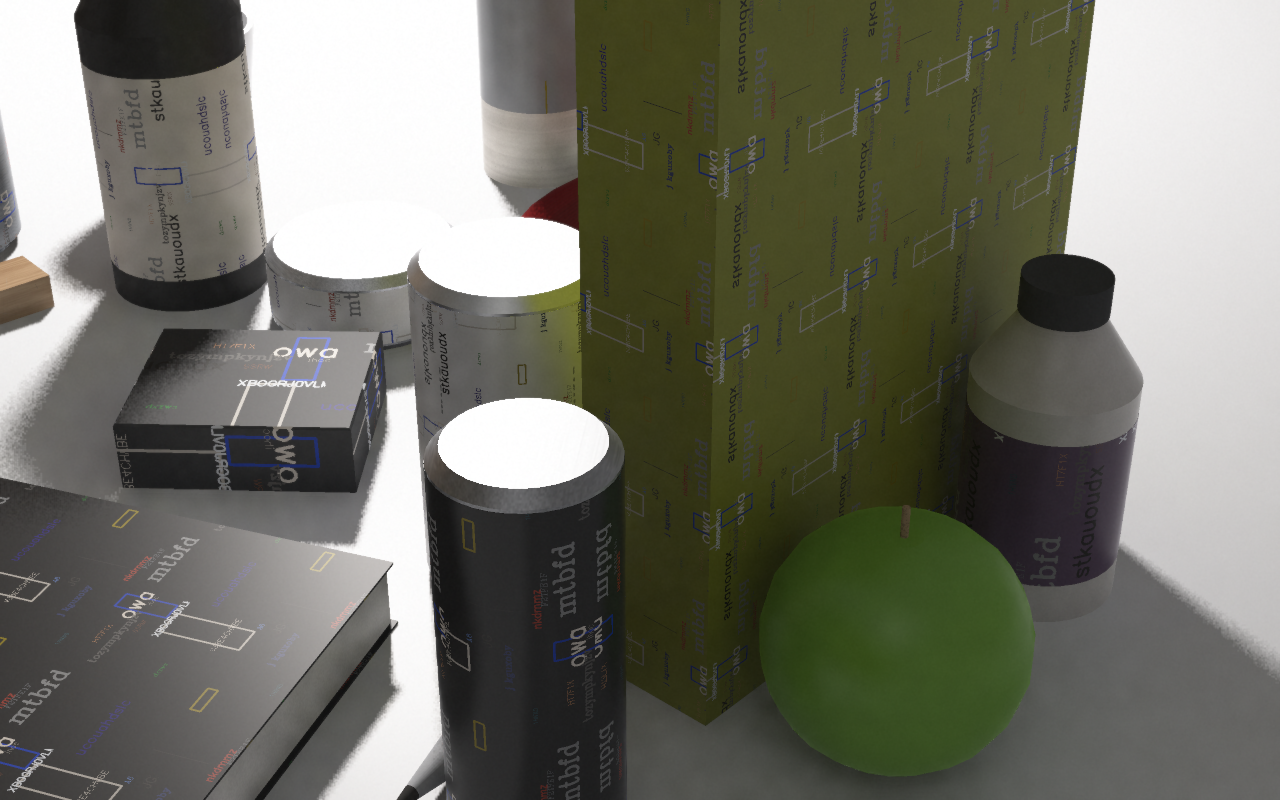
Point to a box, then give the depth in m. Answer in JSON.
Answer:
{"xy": [253, 411], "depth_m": 0.726}

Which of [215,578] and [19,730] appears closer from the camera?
[19,730]

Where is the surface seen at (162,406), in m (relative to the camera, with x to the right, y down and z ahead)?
(-0.180, 0.002, 0.729)

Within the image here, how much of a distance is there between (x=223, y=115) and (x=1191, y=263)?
17.41 inches

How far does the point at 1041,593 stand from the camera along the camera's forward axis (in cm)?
65.5

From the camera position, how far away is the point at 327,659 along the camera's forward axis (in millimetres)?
616

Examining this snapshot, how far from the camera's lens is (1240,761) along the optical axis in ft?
1.967

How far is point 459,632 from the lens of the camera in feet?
1.690

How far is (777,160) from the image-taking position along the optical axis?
21.07 inches

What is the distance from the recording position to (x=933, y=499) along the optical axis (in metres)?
0.678

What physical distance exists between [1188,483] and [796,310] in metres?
0.240

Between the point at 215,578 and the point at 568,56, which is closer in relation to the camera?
the point at 215,578

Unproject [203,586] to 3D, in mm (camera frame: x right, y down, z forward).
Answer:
(-144, 61, 636)

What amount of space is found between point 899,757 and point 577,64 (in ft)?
0.720

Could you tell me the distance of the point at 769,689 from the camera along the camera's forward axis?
589mm

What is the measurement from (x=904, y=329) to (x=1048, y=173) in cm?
8.5

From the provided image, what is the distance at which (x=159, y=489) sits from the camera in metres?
0.733

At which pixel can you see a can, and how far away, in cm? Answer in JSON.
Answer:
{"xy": [529, 601], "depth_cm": 50.2}

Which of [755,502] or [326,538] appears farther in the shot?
[326,538]
